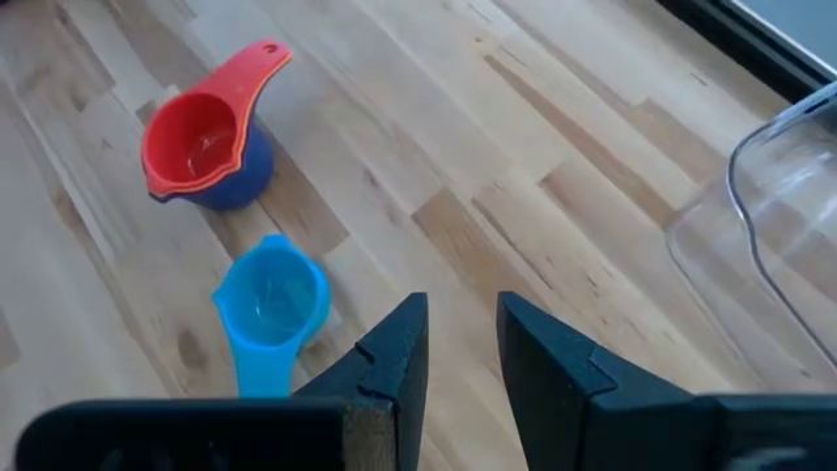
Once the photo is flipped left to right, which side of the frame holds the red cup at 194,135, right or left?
right

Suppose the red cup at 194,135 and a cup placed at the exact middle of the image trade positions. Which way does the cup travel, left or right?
left

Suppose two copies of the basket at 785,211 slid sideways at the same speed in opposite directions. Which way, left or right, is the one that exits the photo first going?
right

